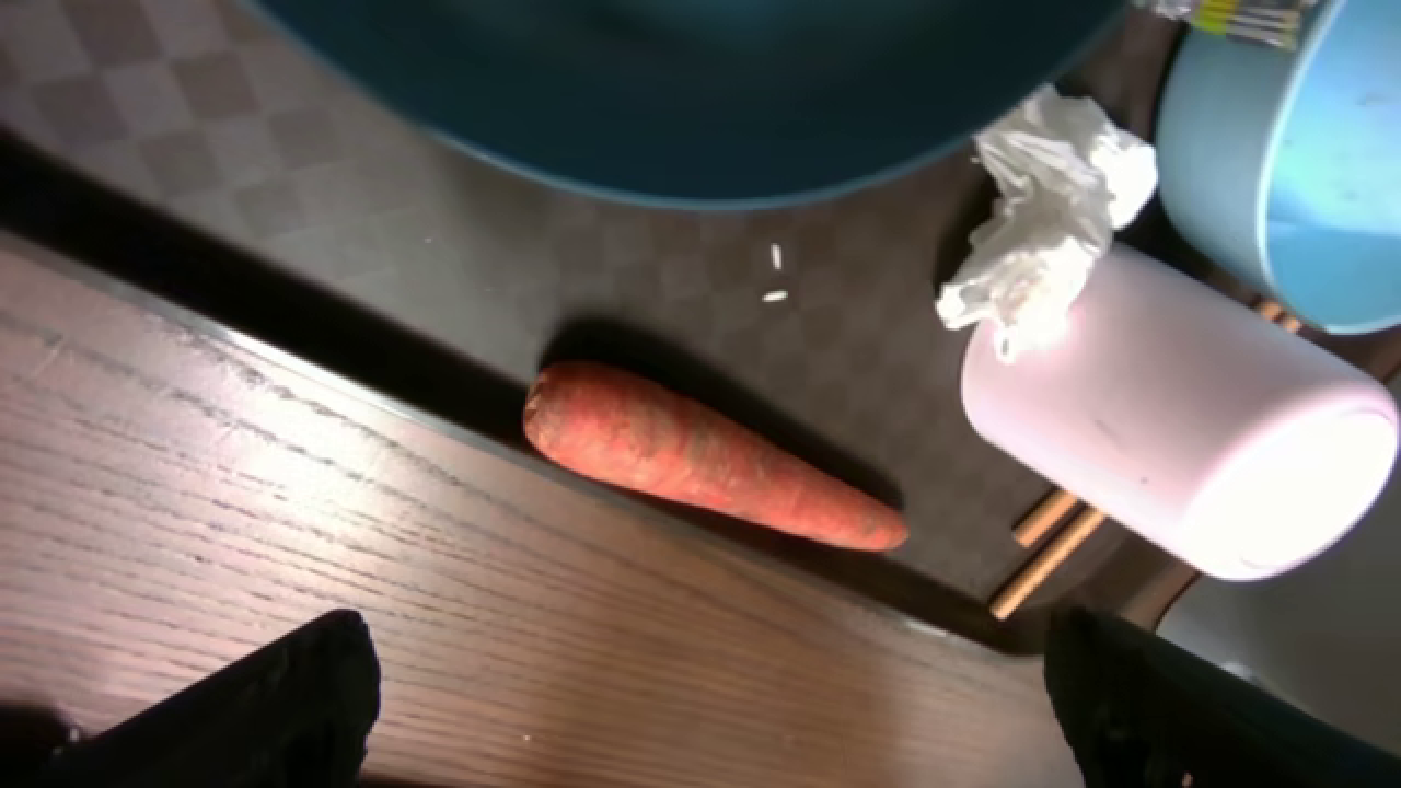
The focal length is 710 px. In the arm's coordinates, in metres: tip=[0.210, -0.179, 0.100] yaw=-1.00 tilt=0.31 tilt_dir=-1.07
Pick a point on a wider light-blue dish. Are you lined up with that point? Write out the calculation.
Wider light-blue dish: at (660, 101)
Going straight down, the gripper lands at: (587, 365)
Gap right in the image ≈ 0.016 m
Gap up in the image ≈ 0.061 m
Image right, in the arm's axes = (cos(yaw), sin(yaw)) = (cos(-1.00), sin(-1.00)) = (0.540, -0.841)
Image up, in the arm's axes = (-sin(yaw), cos(yaw)) = (0.841, 0.540)
Move = gap right * image right + gap up * image up = 0.016 * (0.540, -0.841) + 0.061 * (0.841, 0.540) = (0.060, 0.019) m
Target = tip + move = (0.210, -0.179) + (0.060, 0.019) = (0.270, -0.160) m
Length of the move = sqrt(0.060^2 + 0.019^2) = 0.063 m
Lined up (within 0.02 m)? 0.063 >= 0.02, so no
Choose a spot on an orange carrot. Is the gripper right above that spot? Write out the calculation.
Orange carrot: at (616, 427)
Going straight down, the gripper lands at: (587, 365)
Gap right in the image ≈ 0.004 m
Gap up in the image ≈ -0.012 m
Image right, in the arm's axes = (cos(yaw), sin(yaw)) = (cos(-1.00), sin(-1.00)) = (0.540, -0.841)
Image up, in the arm's axes = (-sin(yaw), cos(yaw)) = (0.841, 0.540)
Move = gap right * image right + gap up * image up = 0.004 * (0.540, -0.841) + (-0.012) * (0.841, 0.540) = (-0.008, -0.010) m
Target = tip + move = (0.210, -0.179) + (-0.008, -0.010) = (0.202, -0.189) m
Length of the move = sqrt((-0.008)^2 + (-0.010)^2) = 0.013 m
Lined up (within 0.02 m)? 0.013 < 0.02, so yes
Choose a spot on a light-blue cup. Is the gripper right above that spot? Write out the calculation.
Light-blue cup: at (1281, 119)
Going straight down, the gripper lands at: (587, 365)
Gap right in the image ≈ 0.152 m
Gap up in the image ≈ 0.058 m
Image right, in the arm's axes = (cos(yaw), sin(yaw)) = (cos(-1.00), sin(-1.00)) = (0.540, -0.841)
Image up, in the arm's axes = (-sin(yaw), cos(yaw)) = (0.841, 0.540)
Move = gap right * image right + gap up * image up = 0.152 * (0.540, -0.841) + 0.058 * (0.841, 0.540) = (0.131, -0.097) m
Target = tip + move = (0.210, -0.179) + (0.131, -0.097) = (0.341, -0.276) m
Length of the move = sqrt(0.131^2 + (-0.097)^2) = 0.163 m
Lined up (within 0.02 m)? 0.163 >= 0.02, so no
